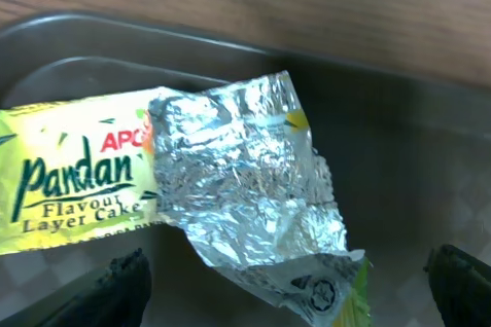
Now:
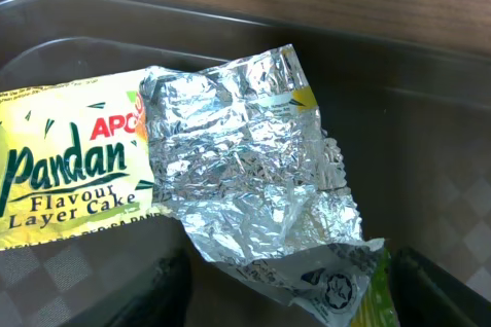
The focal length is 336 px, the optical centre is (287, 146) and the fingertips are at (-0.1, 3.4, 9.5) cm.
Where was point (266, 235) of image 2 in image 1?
[259, 244]
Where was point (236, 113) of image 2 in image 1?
[234, 131]
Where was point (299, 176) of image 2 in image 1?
[290, 190]
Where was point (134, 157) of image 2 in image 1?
[140, 169]
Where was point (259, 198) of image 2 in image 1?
[254, 210]
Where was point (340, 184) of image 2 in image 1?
[328, 199]
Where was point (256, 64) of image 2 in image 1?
[254, 87]
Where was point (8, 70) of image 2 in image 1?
[23, 85]
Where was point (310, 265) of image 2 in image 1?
[298, 272]
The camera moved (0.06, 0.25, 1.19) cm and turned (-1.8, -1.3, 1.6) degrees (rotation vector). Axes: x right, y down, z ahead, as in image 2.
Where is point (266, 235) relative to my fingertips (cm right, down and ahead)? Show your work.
In image 1: (259, 244)
Lens distortion: small
Without the rotation = (259, 244) rotated by (1.8, 1.3, -1.6) degrees = (269, 233)
Shift in x = 269 - 266 = 3 px, too small to triangulate
Depth ~ 9.3 cm
Right of the camera = (x - centre x) * depth / focal length = (266 - 287) * 9.3 / 336 = -0.6 cm
Down from the camera = (y - centre y) * depth / focal length = (235 - 146) * 9.3 / 336 = 2.5 cm
From the fingertips = (right, down, depth) - fingertips = (-0.6, 2.5, 9.3) - (-0.1, 3.4, 9.5) = (-0.5, -0.9, -0.2) cm
Would the fingertips close on that exact spot? yes
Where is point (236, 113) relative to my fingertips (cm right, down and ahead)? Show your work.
In image 1: (234, 131)
Lens distortion: small
Without the rotation = (234, 131) rotated by (1.8, 1.3, -1.6) degrees = (241, 122)
Shift in y = 122 - 113 = 9 px, too small to triangulate
Depth ~ 12.5 cm
Right of the camera = (x - centre x) * depth / focal length = (236 - 287) * 12.5 / 336 = -1.9 cm
Down from the camera = (y - centre y) * depth / focal length = (113 - 146) * 12.5 / 336 = -1.2 cm
From the fingertips = (right, down, depth) - fingertips = (-1.9, -1.2, 12.5) - (-0.1, 3.4, 9.5) = (-1.8, -4.6, 3.0) cm
Would the fingertips close on that exact spot? no
